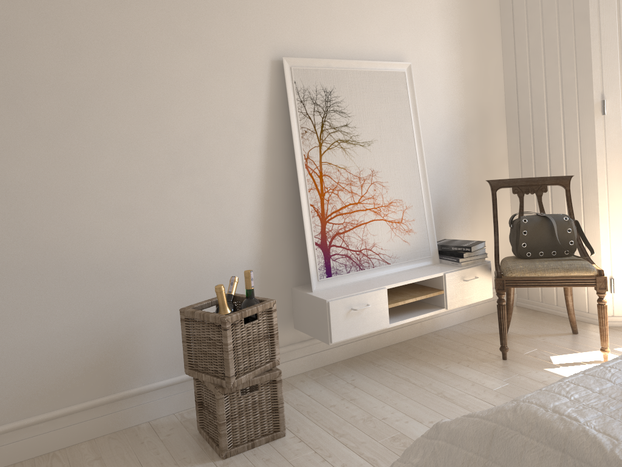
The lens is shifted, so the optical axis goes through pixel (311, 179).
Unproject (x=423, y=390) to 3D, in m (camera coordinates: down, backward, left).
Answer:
(0.97, -2.46, -0.52)

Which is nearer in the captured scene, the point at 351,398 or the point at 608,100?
the point at 351,398

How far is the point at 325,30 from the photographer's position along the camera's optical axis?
2839mm

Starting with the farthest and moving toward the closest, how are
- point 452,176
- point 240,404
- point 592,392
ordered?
point 452,176
point 240,404
point 592,392

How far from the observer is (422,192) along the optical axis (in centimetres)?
305

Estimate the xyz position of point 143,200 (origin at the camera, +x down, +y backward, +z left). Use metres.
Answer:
(0.09, -2.34, 0.73)

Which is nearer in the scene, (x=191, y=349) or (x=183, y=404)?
(x=191, y=349)

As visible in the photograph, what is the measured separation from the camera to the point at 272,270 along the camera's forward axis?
8.78 feet

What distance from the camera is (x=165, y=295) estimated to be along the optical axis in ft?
7.86

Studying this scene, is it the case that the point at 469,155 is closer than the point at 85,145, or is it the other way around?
the point at 85,145

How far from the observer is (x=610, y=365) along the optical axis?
4.61 ft

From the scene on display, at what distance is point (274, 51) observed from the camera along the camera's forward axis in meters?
2.68

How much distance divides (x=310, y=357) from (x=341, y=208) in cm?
78

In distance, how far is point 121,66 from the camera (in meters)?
2.29

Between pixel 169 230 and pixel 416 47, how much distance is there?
1.79 metres

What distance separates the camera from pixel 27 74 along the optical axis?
211 centimetres

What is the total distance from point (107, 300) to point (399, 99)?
1844 mm

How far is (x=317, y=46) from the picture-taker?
2.81m

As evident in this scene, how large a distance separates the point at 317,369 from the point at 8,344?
144 centimetres

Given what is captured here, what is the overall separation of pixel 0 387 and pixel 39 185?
0.78 m

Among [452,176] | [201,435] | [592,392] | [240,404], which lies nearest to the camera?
[592,392]

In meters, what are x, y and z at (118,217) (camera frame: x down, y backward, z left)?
(0.16, -2.29, 0.82)

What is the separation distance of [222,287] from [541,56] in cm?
249
